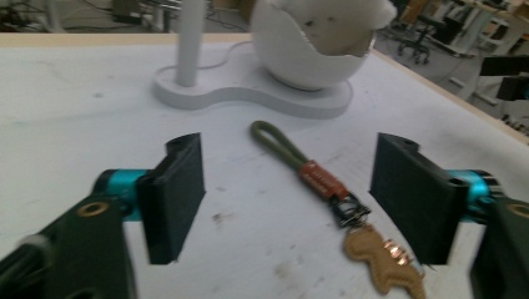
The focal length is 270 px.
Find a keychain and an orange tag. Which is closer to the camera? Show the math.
Keychain: pixel (393, 270), depth ≈ 17.7 cm
Orange tag: pixel (323, 183), depth ≈ 21.1 cm
Comparison: 17.7 < 21.1
Closer to the camera: keychain
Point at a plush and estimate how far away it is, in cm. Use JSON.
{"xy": [337, 21], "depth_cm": 27.8}
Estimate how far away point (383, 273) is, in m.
0.17
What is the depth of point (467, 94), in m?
2.39
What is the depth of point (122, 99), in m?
0.24
